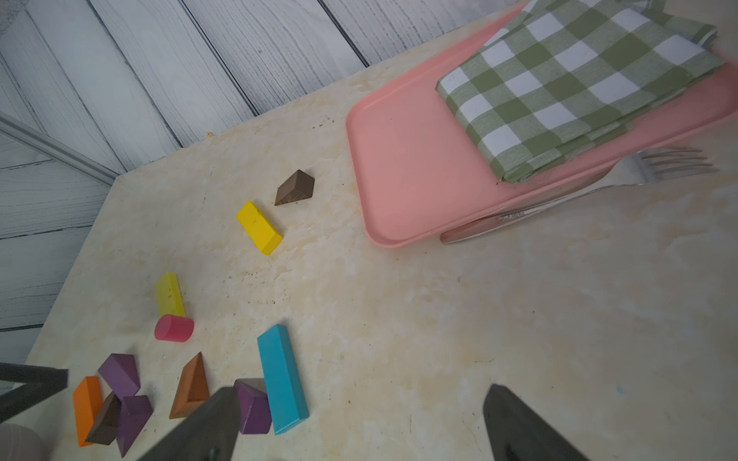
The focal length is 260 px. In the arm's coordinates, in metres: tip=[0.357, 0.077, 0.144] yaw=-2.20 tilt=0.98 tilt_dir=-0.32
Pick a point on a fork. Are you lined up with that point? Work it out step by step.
Fork: at (599, 188)
Going straight down, the gripper lands at: (434, 386)
Offset right in the image ≈ 0.142 m
Offset up in the image ≈ 0.132 m
Image right, in the arm's axes = (cos(yaw), sin(yaw)) = (cos(-2.20), sin(-2.20)) = (-0.589, -0.808)
Image up, in the arm's axes = (-sin(yaw), cos(yaw)) = (0.808, -0.589)
Move = offset right × image right + offset up × image up = 0.142 × (-0.589, -0.808) + 0.132 × (0.808, -0.589) = (0.023, -0.192) m
Goal = tip + move = (0.357, 0.077) + (0.023, -0.192) = (0.380, -0.115) m
Length of the move = √(0.023² + (-0.192)²) = 0.193 m
Lined up (within 0.02 m)? 0.193 ≥ 0.02, so no
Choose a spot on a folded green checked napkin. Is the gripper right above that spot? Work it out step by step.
Folded green checked napkin: at (575, 88)
Going straight down, the gripper lands at: (434, 386)
Offset right in the image ≈ 0.149 m
Offset up in the image ≈ 0.218 m
Image right, in the arm's axes = (cos(yaw), sin(yaw)) = (cos(-2.20), sin(-2.20)) = (-0.589, -0.808)
Image up, in the arm's axes = (-sin(yaw), cos(yaw)) = (0.808, -0.589)
Move = offset right × image right + offset up × image up = 0.149 × (-0.589, -0.808) + 0.218 × (0.808, -0.589) = (0.088, -0.249) m
Goal = tip + move = (0.357, 0.077) + (0.088, -0.249) = (0.445, -0.172) m
Length of the move = √(0.088² + (-0.249)²) = 0.264 m
Lined up (within 0.02 m)? 0.264 ≥ 0.02, so no
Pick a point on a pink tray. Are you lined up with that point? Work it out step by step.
Pink tray: at (403, 167)
Going straight down, the gripper lands at: (434, 386)
Offset right in the image ≈ -0.013 m
Offset up in the image ≈ 0.206 m
Image right, in the arm's axes = (cos(yaw), sin(yaw)) = (cos(-2.20), sin(-2.20)) = (-0.589, -0.808)
Image up, in the arm's axes = (-sin(yaw), cos(yaw)) = (0.808, -0.589)
Move = offset right × image right + offset up × image up = -0.013 × (-0.589, -0.808) + 0.206 × (0.808, -0.589) = (0.174, -0.111) m
Goal = tip + move = (0.357, 0.077) + (0.174, -0.111) = (0.531, -0.034) m
Length of the move = √(0.174² + (-0.111)²) = 0.206 m
Lined up (within 0.02 m)? 0.206 ≥ 0.02, so no
